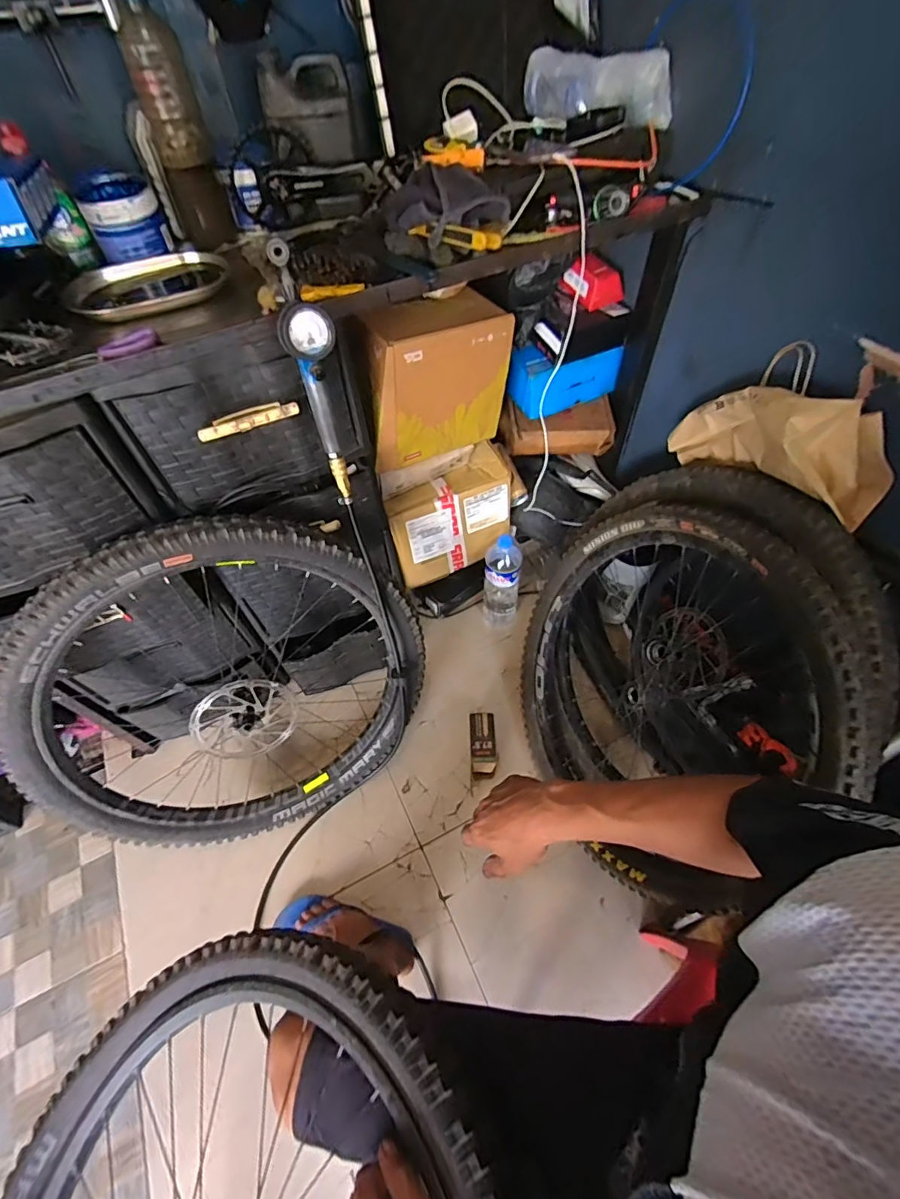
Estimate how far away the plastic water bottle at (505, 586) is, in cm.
126.9
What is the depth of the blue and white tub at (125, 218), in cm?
73.2
